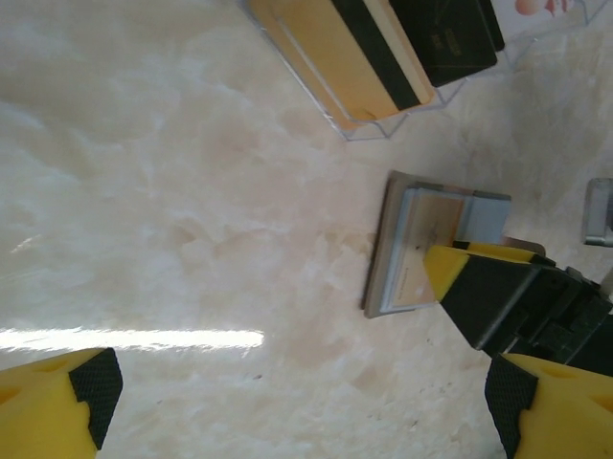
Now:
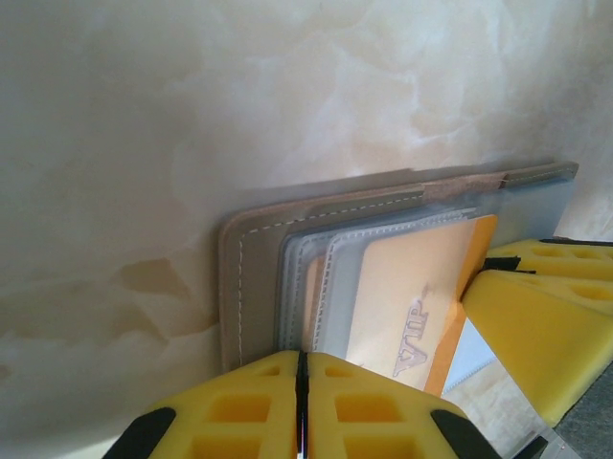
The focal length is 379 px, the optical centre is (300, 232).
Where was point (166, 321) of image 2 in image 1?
[370, 253]
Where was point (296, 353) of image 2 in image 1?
on the gripper
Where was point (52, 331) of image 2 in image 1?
[351, 245]
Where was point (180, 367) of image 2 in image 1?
[367, 271]
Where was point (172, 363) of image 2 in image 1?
[367, 268]
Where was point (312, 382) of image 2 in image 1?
on the gripper
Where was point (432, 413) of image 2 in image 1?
on the gripper
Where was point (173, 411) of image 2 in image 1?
on the gripper
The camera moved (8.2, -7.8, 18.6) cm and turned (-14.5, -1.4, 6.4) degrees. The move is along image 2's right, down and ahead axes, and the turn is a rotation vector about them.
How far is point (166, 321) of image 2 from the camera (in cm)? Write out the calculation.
In image 1: (370, 253)
Lens distortion: small
Corrected for the turn = (370, 253) rotated by (14.5, 1.4, -6.4) degrees = (378, 147)
Disparity in x = 378 - 166 = 212 px
Pixels from centre = 378 - 300 = 78 px
Depth = (focal length * move right - pixels from centre * move ahead) / disparity = (379 * 8.2 - 78 * 18.6) / 212 = (3107.8 - 1450.8) / 212 = 1657 / 212 = 7.8 cm
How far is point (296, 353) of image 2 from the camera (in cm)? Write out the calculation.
In image 1: it moves with the camera, so can't triangulate
Depth ≈ 8.7 cm
